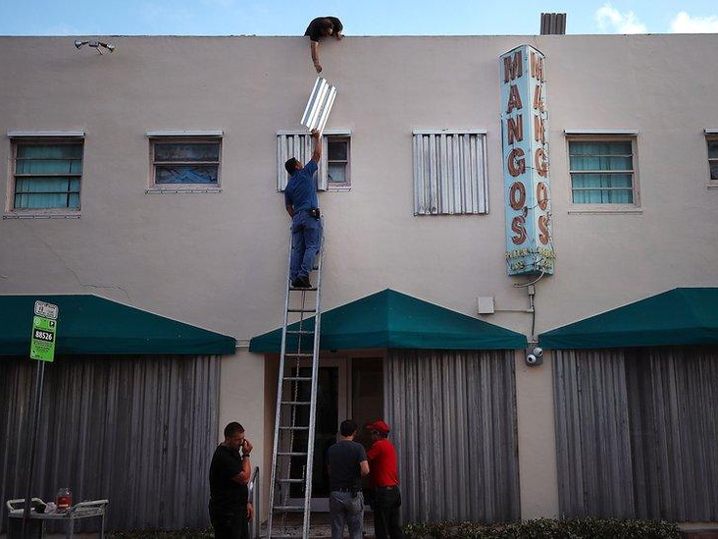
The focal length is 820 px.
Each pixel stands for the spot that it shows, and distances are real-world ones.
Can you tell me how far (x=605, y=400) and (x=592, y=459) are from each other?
823mm

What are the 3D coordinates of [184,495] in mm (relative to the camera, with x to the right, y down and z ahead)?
(-2289, 2970, 10888)

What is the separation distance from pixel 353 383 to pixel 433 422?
2024mm

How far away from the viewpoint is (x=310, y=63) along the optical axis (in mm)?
12054

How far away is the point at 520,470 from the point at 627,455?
1452 mm

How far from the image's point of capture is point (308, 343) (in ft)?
36.0

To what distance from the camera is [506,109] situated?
11.8 meters

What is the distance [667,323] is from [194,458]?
6496 millimetres

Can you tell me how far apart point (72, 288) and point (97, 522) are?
3.18 meters

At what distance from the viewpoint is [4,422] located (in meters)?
11.2

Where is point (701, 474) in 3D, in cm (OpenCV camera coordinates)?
(457, 274, 1081)

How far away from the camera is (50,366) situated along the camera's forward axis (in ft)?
37.0

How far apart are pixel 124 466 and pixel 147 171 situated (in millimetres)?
4097

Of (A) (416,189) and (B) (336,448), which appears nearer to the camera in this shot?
(B) (336,448)

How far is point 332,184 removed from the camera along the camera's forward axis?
1184cm

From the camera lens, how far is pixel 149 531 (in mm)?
10746

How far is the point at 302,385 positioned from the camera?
12027 mm

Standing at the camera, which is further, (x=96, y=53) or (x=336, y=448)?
(x=96, y=53)

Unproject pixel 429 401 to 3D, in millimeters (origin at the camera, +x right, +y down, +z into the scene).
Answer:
(952, 1780, 11092)

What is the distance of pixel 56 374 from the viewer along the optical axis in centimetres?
1129
